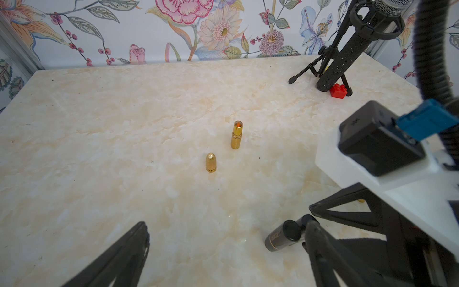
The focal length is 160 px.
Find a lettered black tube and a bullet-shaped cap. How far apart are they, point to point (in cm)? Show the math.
Lettered black tube: at (283, 236), depth: about 16.6 cm
Bullet-shaped cap: at (210, 163), depth: about 27.0 cm
Gap across the image: about 10.2 cm
Depth gap = 27.0 - 16.6 = 10.4 cm
Distance = sqrt(gap across the image^2 + depth gap^2) = sqrt(10.2^2 + 10.4^2) = 14.6 cm
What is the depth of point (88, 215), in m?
0.233
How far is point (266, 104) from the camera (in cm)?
41.4
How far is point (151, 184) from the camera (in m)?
0.267
